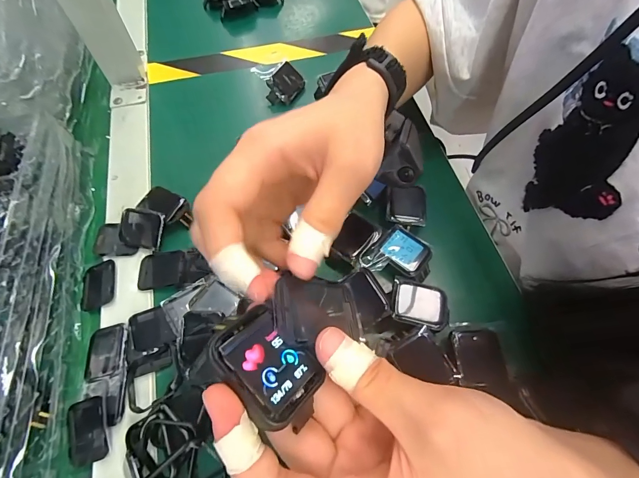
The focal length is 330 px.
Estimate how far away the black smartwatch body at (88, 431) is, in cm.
23.0
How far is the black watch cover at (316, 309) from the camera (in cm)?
15.6
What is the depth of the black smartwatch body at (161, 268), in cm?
28.3
